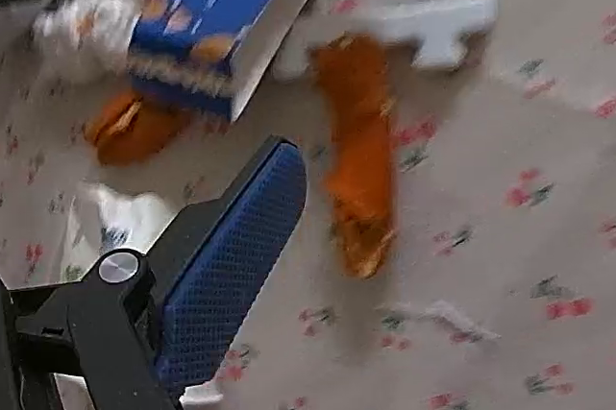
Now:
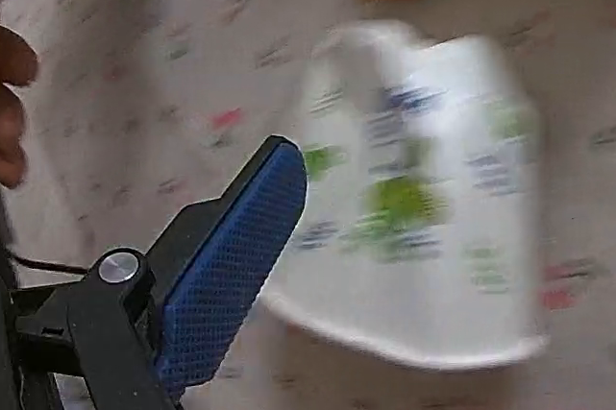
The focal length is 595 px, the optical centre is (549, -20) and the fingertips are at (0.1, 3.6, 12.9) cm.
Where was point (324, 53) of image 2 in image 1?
[72, 204]
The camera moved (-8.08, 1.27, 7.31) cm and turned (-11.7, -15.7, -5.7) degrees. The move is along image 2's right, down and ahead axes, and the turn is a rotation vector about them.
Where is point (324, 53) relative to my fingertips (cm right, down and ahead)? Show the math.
Match in image 1: (72, 204)
Lens distortion: too large to triangulate
Depth by eye ~ 14.9 cm
Right of the camera ~ -6.0 cm
Down from the camera ~ 1.9 cm
From the fingertips = (right, down, depth) - fingertips = (-6.0, 1.9, 14.9) - (0.1, 3.6, 12.9) = (-6.1, -1.7, 2.0) cm
Would the fingertips close on that exact spot? no
